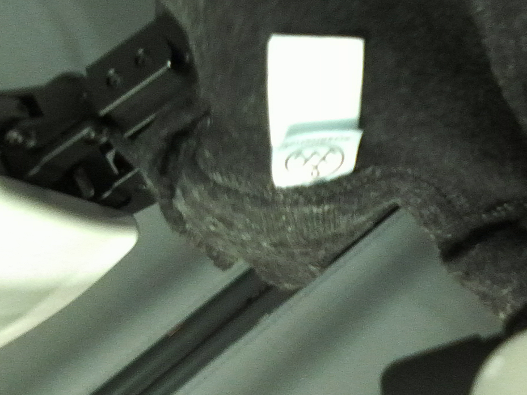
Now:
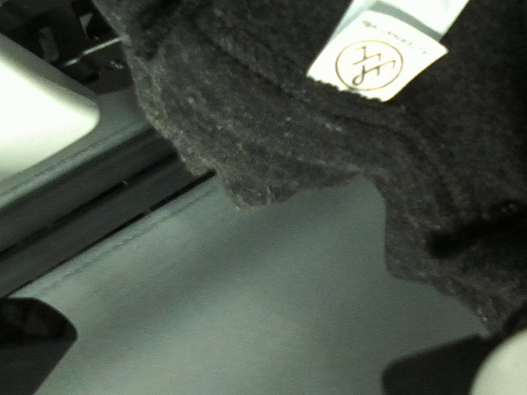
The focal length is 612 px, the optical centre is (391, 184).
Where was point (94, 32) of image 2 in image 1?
moved
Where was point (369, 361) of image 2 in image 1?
hidden
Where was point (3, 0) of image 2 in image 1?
moved
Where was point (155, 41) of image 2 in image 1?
moved
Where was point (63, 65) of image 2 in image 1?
moved
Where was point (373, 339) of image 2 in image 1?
hidden
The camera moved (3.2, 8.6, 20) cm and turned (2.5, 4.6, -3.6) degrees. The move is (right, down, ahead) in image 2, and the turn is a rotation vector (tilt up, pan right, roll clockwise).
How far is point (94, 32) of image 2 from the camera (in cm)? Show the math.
Same point in image 1: it moved, so can't triangulate
Depth ~ 19.9 cm
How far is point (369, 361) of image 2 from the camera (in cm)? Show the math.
Same point in image 1: hidden, so can't triangulate
Depth ~ 39.3 cm
